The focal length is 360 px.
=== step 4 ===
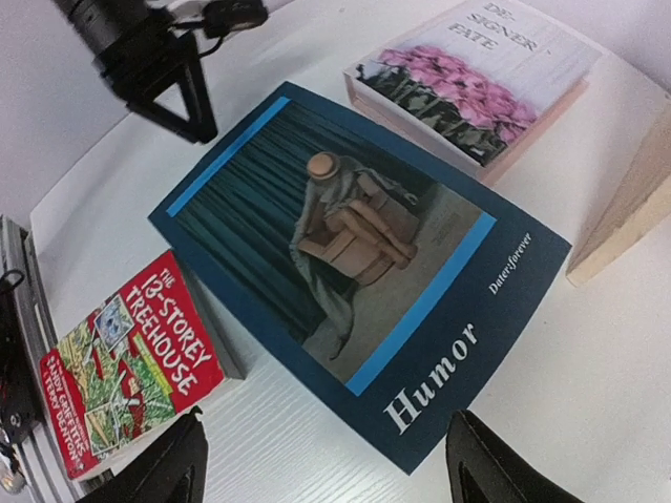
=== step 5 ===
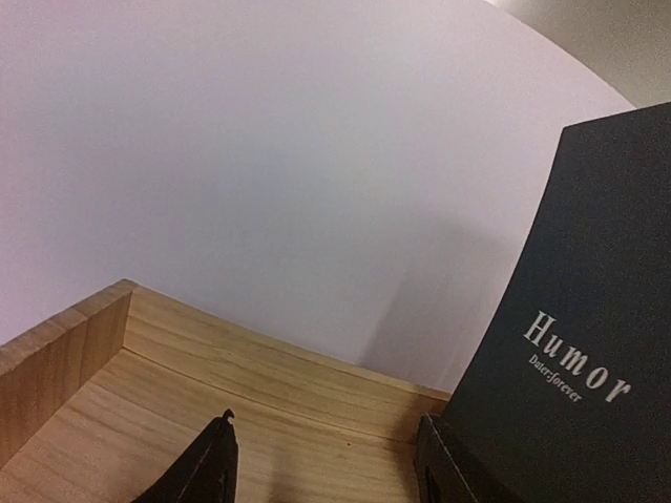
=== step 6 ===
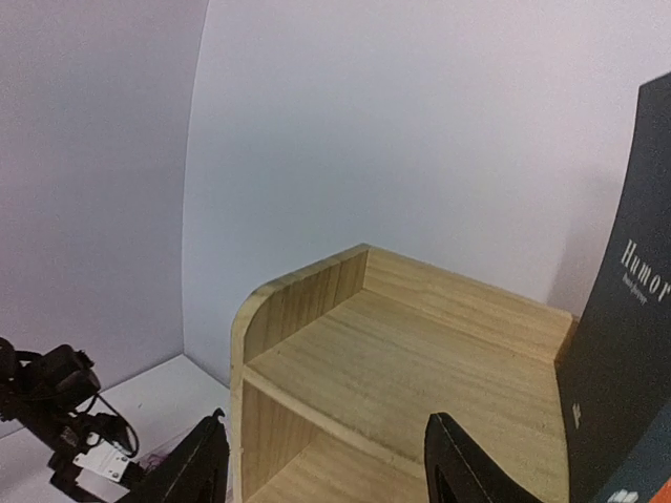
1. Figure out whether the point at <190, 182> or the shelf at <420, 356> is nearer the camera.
the shelf at <420, 356>
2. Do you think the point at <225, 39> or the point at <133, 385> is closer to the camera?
the point at <225, 39>
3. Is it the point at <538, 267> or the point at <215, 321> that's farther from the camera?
the point at <215, 321>
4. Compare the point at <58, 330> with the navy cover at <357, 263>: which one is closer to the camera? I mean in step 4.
the navy cover at <357, 263>
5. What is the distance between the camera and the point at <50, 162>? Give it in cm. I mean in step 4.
approximately 36.6 cm
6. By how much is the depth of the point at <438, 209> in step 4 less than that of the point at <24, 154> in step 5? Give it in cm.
11.4 cm
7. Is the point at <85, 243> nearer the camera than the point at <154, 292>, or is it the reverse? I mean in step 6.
the point at <85, 243>
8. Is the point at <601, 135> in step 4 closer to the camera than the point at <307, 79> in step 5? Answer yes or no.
yes
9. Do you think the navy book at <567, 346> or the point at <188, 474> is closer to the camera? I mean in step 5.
the point at <188, 474>
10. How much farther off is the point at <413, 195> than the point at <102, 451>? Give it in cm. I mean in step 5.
approximately 25.6 cm
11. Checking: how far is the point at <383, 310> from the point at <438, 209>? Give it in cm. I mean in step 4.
approximately 7.5 cm
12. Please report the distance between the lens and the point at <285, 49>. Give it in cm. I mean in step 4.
approximately 39.0 cm
